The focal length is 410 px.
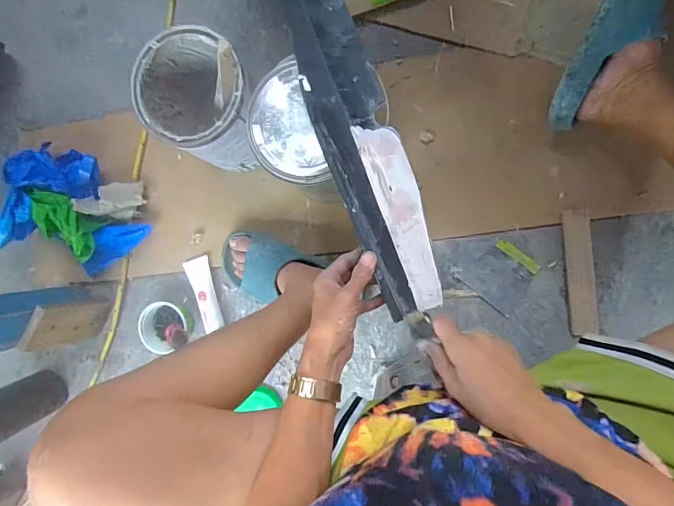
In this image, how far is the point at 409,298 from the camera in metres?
0.478

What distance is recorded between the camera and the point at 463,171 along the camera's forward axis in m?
0.703

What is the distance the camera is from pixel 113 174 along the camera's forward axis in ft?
2.859

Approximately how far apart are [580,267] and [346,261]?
410mm

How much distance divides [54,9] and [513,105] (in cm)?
89.5

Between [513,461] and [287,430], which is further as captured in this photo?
[287,430]

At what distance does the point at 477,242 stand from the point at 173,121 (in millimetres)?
549

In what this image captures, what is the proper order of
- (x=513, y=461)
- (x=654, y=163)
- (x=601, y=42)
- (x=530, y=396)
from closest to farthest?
(x=513, y=461) < (x=530, y=396) < (x=601, y=42) < (x=654, y=163)

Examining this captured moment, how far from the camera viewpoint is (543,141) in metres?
0.672

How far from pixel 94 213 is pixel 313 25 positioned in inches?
20.44

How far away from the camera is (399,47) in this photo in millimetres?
720

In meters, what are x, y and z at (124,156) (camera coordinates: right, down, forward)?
(-0.440, -0.200, 0.854)

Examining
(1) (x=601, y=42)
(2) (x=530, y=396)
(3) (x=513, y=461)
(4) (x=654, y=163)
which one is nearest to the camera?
(3) (x=513, y=461)

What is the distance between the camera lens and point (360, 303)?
0.489 meters

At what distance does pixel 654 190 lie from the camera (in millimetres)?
644

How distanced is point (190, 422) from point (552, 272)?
0.581 m

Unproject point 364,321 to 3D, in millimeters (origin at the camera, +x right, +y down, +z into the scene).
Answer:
(48, 122, 737)

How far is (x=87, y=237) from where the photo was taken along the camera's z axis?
2.387ft

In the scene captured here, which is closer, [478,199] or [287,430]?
[287,430]

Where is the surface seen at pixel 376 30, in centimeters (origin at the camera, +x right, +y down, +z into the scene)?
(6.9, -38.3, 71.2)

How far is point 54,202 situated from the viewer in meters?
0.735

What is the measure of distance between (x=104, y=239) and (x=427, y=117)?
24.15 inches

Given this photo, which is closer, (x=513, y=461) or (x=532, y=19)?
(x=513, y=461)
